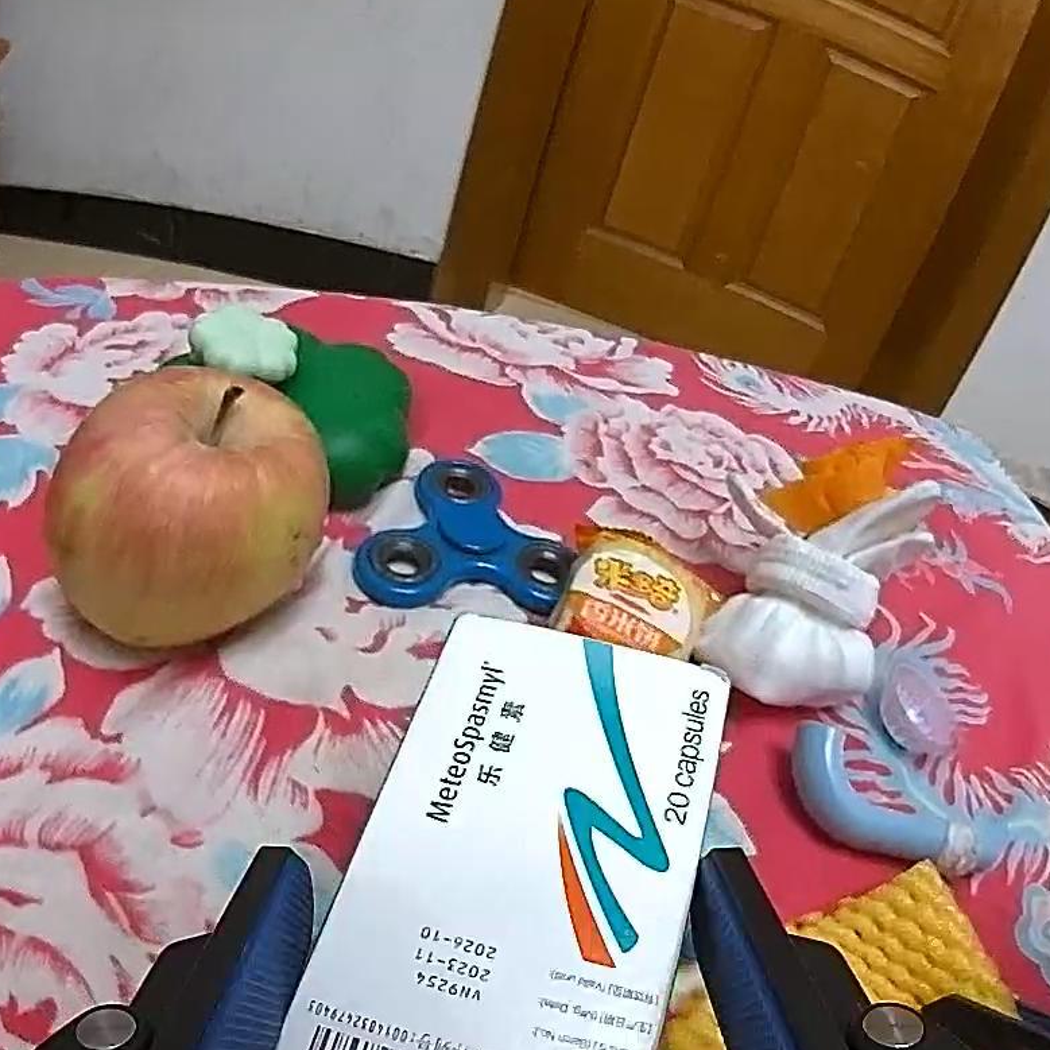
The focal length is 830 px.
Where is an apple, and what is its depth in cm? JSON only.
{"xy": [186, 491], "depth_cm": 17.3}
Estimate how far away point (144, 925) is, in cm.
16.4
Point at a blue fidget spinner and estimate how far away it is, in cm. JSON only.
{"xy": [462, 539], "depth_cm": 25.7}
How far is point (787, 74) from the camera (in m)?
1.232
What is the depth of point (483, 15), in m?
1.082
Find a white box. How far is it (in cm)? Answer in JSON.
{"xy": [485, 990], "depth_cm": 10.2}
